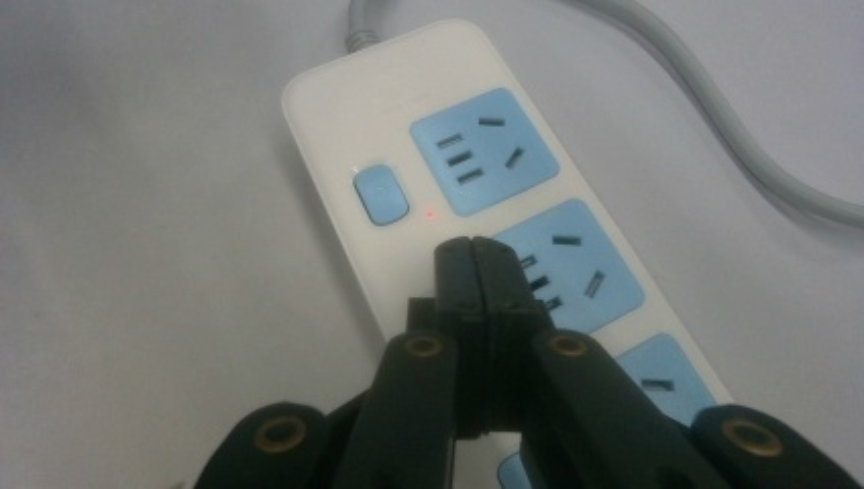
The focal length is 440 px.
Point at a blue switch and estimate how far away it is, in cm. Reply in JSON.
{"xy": [375, 184], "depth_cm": 12.5}
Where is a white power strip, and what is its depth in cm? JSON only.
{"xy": [439, 164], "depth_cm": 12.8}
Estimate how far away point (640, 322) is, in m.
0.113
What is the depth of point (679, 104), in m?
0.171
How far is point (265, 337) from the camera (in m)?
0.139
